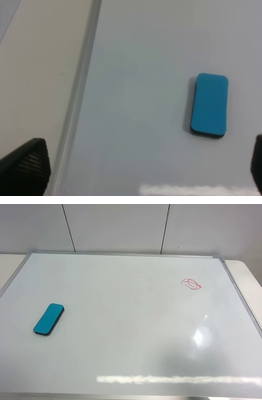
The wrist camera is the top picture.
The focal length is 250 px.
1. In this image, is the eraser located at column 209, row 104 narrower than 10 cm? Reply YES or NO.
YES
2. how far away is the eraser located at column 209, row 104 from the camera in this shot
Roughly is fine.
The camera is 16 in from the eraser located at column 209, row 104.
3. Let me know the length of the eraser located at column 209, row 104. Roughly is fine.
I'd put the eraser located at column 209, row 104 at 4 in.
